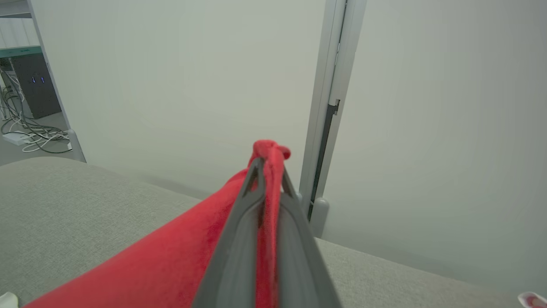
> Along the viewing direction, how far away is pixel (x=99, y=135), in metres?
It's 0.79m away.
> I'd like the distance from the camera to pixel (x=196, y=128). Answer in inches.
Roughly 24in from the viewpoint.
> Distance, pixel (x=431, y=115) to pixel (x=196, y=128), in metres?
Somewhere around 0.55m.
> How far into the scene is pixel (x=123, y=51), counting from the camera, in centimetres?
The camera is 59cm from pixel (x=123, y=51).
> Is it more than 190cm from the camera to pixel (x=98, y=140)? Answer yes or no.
No
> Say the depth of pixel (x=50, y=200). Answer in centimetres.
I'd estimate 31cm.
